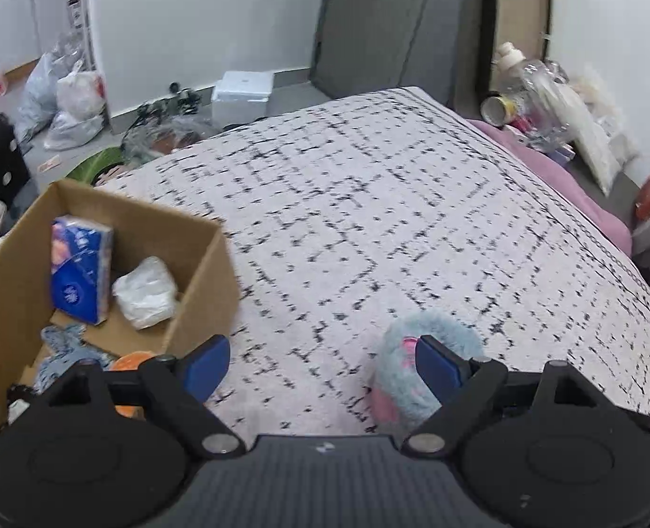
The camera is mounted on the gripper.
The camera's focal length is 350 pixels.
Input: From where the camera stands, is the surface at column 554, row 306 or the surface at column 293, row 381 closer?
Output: The surface at column 293, row 381.
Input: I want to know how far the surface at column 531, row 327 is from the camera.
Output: 29 cm.
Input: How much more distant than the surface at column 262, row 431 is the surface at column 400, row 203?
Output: 15 cm.
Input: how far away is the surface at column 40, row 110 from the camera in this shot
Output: 95 cm.
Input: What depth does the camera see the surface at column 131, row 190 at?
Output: 32 cm.
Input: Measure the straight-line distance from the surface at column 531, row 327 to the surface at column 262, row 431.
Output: 25 cm.
